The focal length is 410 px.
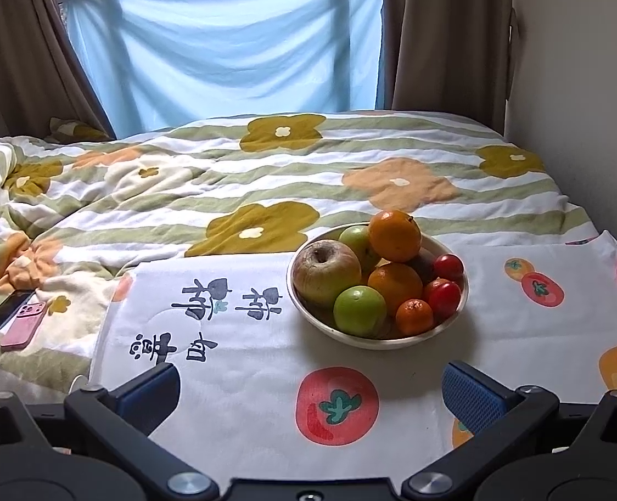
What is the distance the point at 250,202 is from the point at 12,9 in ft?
4.546

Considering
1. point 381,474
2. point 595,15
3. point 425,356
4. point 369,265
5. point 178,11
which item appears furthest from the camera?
point 178,11

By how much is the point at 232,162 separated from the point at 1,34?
1.232 m

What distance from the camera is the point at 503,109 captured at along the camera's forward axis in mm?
1486

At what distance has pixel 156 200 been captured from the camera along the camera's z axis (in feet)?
3.421

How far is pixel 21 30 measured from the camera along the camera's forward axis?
1.194 metres

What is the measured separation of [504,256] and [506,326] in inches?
5.22

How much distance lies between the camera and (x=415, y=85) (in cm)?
150.6

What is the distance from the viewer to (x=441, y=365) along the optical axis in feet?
1.271

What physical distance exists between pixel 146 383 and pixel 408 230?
35.1 centimetres

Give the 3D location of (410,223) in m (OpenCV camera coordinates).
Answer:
(0.109, -0.029, 0.429)

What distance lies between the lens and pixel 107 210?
1.030 metres

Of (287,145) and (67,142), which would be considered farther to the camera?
(67,142)

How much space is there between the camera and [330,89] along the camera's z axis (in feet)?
5.467

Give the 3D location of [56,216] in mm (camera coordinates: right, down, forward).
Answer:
(-714, -105, 1001)

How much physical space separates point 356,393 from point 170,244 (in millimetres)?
654

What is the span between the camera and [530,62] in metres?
1.244

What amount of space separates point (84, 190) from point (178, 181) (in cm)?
30.1

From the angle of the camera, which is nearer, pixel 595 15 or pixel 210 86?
pixel 595 15

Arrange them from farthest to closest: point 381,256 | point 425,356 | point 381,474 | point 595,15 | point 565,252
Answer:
point 595,15 > point 565,252 > point 381,256 > point 425,356 > point 381,474

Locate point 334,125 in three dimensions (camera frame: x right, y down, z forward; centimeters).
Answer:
(8.6, -41.7, 131.9)

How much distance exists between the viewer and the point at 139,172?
1.139m
